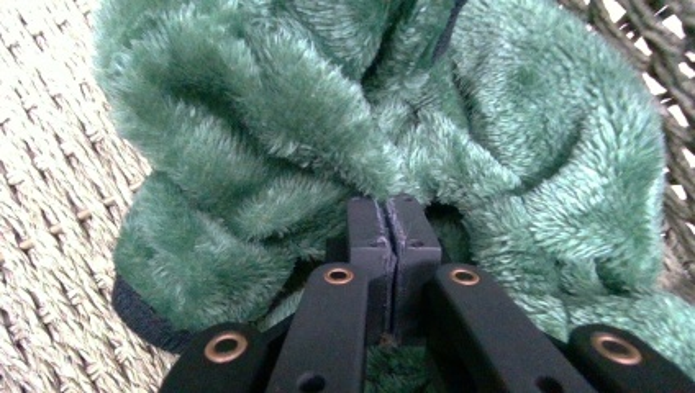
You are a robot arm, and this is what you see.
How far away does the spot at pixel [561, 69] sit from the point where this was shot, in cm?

11.5 centimeters.

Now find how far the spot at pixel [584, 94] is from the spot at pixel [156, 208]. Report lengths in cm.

13.4 centimeters.

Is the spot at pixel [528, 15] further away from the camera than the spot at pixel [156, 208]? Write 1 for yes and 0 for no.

1

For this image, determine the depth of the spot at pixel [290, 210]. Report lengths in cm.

10.1 centimeters.

